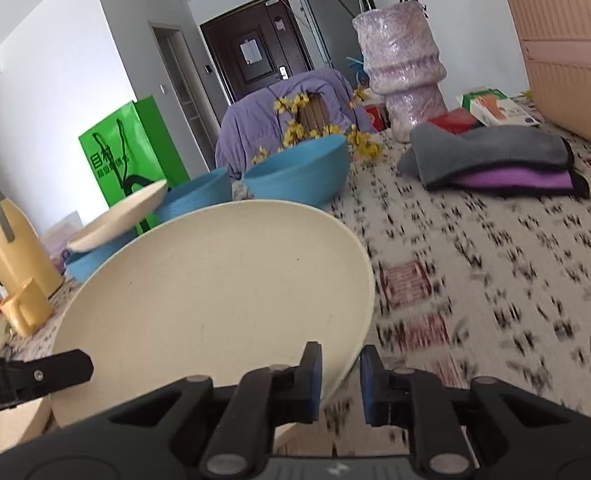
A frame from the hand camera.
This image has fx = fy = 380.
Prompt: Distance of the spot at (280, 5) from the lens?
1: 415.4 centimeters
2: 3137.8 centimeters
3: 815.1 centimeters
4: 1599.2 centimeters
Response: 1

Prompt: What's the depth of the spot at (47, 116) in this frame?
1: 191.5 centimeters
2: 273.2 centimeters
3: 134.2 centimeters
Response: 2

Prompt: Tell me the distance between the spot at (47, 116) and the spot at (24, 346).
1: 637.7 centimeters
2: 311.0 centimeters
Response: 2

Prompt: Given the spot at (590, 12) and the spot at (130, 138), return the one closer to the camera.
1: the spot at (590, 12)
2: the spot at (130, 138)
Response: 1

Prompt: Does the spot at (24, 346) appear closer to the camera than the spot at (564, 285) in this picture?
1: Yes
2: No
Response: 2

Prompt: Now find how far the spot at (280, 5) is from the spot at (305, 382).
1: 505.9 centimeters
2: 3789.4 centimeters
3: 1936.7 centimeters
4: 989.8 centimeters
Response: 1

